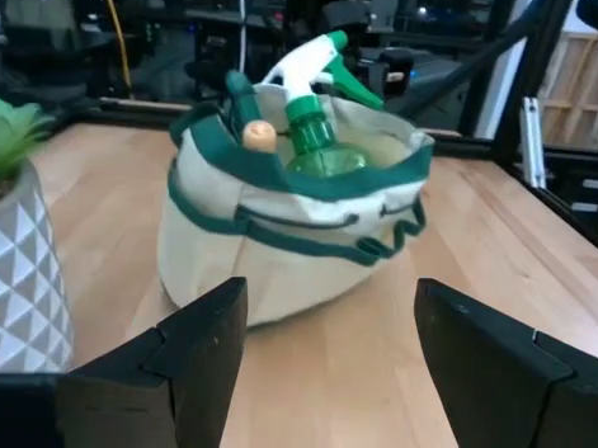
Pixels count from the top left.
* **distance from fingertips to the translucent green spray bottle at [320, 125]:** 0.238 metres
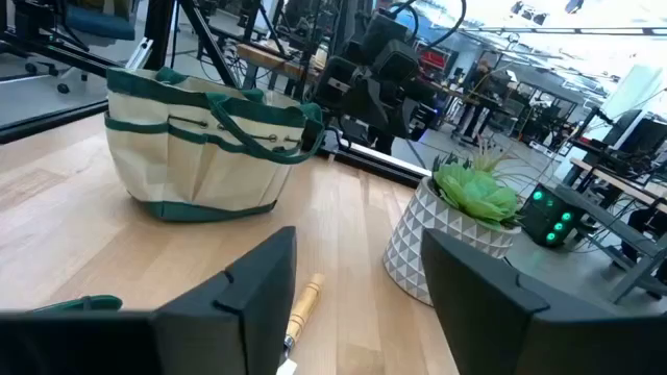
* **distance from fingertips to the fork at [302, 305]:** 0.236 metres
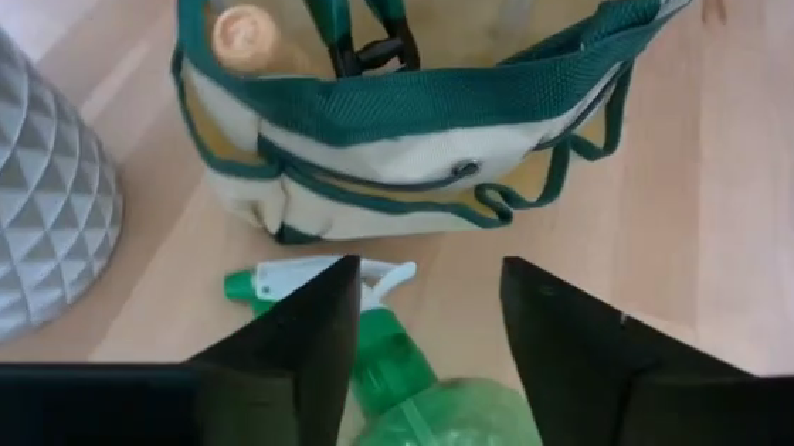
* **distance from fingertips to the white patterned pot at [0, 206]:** 0.161 metres
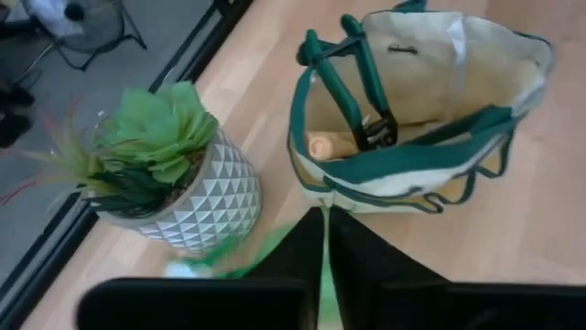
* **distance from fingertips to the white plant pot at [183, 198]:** 0.163 metres
